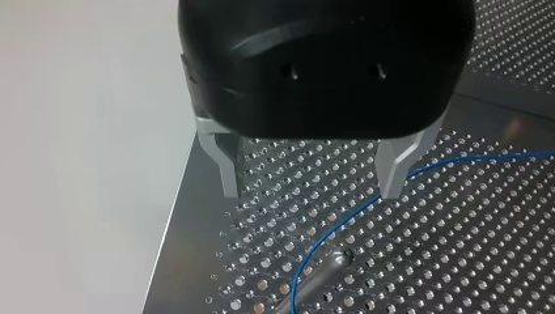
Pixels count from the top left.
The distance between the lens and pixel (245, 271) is 35.4 cm.
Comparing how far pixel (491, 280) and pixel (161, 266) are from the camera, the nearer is pixel (161, 266).
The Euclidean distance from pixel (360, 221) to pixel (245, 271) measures 12.9 cm.
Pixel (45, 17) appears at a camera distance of 45.0 cm.
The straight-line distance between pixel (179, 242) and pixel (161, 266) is 2.5 cm.
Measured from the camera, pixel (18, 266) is 31.8 cm away.
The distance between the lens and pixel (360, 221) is 40.5 cm.
